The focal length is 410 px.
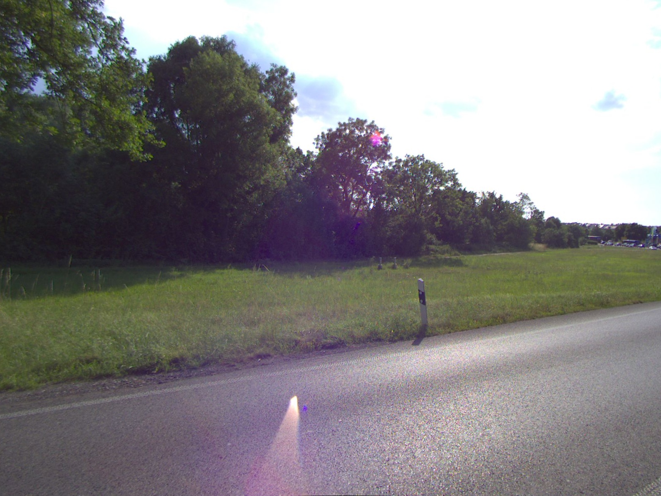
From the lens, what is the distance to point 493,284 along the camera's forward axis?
66.3 ft

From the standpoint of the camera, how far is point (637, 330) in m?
7.62

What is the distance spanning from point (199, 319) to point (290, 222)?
94.2 ft

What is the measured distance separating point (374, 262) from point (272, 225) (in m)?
10.1

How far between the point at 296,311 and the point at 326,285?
361 inches

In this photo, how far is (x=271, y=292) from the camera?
53.6ft

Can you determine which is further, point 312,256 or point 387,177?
point 387,177

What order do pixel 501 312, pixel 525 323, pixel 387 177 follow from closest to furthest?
pixel 525 323 → pixel 501 312 → pixel 387 177

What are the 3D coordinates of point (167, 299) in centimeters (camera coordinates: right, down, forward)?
(-564, 171, 1439)

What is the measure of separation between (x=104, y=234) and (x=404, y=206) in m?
41.3

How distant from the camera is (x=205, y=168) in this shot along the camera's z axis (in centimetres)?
3639

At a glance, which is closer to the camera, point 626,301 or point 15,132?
point 15,132

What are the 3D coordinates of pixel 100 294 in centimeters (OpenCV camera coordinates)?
(-830, 164, 1507)

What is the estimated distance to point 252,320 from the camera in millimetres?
8162

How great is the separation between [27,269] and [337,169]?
93.1 ft

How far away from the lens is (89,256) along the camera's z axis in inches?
989

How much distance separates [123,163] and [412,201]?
3745 cm

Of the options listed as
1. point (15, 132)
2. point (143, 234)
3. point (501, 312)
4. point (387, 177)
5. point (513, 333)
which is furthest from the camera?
point (387, 177)

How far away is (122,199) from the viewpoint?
2782cm

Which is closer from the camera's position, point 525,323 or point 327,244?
point 525,323

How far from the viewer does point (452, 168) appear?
183 ft

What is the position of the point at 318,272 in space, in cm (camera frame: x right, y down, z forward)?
(-71, 147, 2555)

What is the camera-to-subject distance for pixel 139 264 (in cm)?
2396
